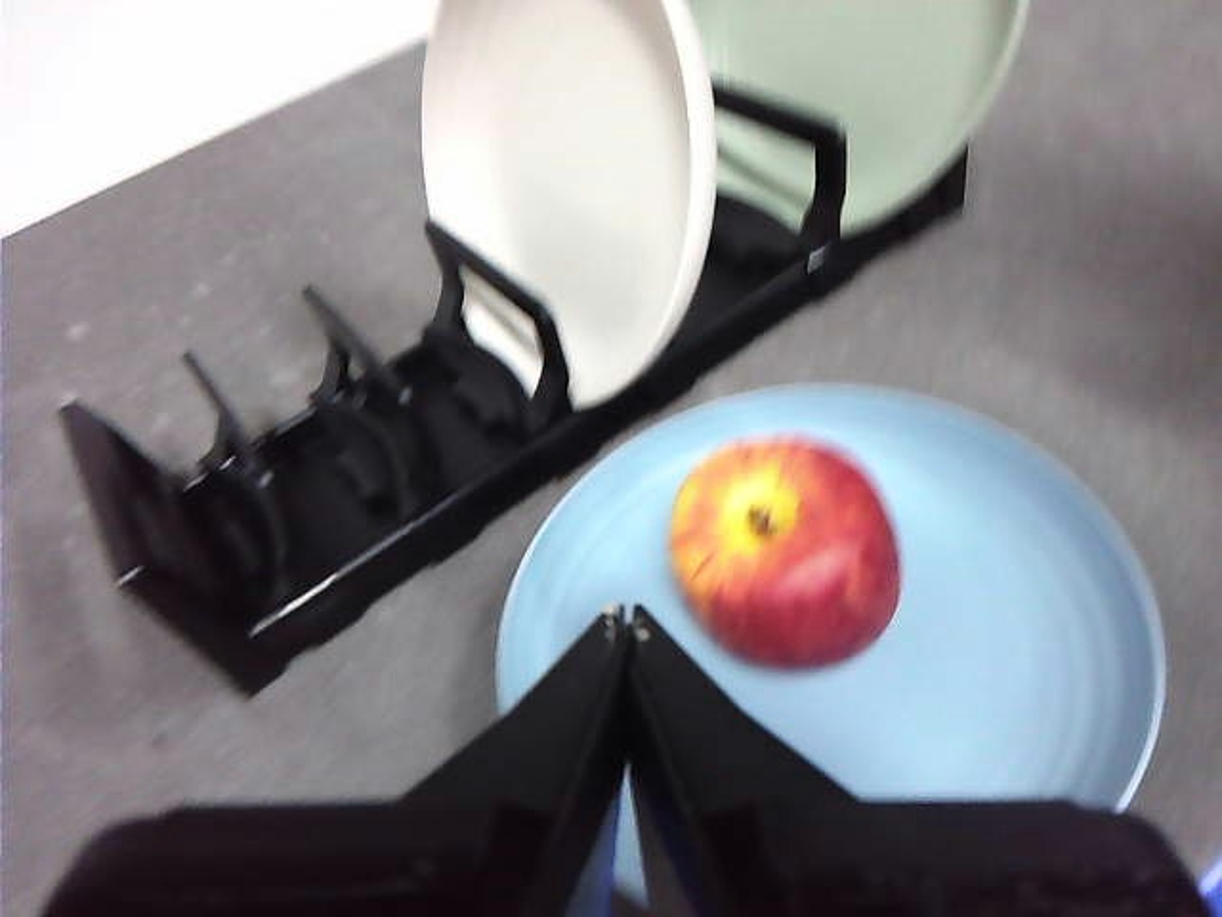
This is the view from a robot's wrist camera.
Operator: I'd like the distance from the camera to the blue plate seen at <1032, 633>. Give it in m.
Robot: 0.271 metres
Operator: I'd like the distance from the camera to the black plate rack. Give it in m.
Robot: 0.355 metres
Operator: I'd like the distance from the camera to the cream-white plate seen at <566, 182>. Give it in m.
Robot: 0.372 metres
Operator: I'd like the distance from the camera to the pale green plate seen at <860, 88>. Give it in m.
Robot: 0.392 metres
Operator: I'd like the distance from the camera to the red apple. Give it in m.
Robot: 0.247 metres
